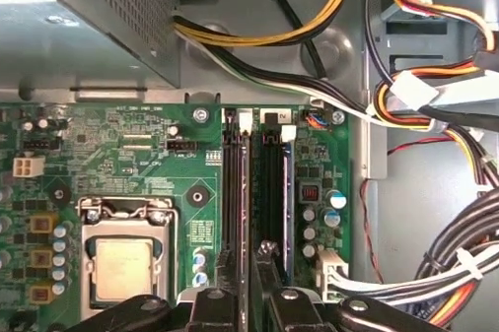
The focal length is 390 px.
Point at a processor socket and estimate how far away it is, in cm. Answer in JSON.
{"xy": [128, 240], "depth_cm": 20.3}
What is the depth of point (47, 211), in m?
0.208
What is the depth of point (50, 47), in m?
0.112
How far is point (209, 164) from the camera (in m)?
0.209
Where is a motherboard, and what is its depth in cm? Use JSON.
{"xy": [67, 211], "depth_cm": 20.9}
